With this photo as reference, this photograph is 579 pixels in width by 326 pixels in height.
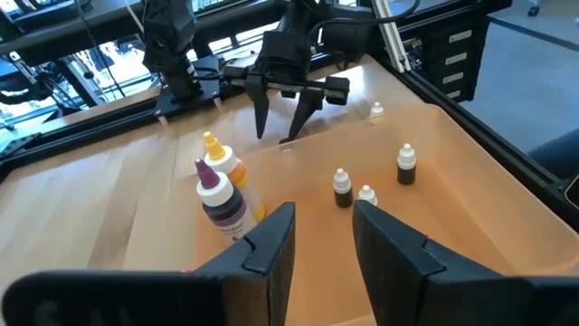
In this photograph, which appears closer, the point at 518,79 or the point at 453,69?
the point at 453,69

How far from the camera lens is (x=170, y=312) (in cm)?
3.6

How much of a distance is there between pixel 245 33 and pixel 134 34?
0.939 feet

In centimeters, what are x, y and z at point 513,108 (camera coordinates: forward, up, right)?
(151.5, 30.4, 115.9)

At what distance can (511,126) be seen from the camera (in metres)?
1.428

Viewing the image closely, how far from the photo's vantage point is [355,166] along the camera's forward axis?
340 millimetres

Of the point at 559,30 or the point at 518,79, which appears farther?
the point at 559,30

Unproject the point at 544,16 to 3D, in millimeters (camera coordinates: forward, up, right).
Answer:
(2138, 1103, 1859)

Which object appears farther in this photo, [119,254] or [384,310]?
[119,254]

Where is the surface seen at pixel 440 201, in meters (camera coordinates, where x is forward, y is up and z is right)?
(0.292, -0.035, 0.148)

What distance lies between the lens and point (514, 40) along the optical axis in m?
2.004

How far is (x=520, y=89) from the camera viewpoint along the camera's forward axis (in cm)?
161.5

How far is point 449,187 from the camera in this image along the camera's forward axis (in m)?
0.301

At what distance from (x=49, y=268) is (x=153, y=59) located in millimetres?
337

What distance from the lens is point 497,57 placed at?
6.223 feet

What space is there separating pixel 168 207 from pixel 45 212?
21.5 cm

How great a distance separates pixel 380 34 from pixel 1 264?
65.5 cm

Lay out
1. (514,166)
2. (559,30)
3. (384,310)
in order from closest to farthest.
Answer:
(384,310) < (514,166) < (559,30)

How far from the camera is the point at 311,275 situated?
0.873ft

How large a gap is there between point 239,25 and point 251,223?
2.238ft

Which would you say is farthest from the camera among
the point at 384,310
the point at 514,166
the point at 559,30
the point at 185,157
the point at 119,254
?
the point at 559,30

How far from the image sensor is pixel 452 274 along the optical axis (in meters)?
0.057

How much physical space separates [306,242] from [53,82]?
2.672 meters
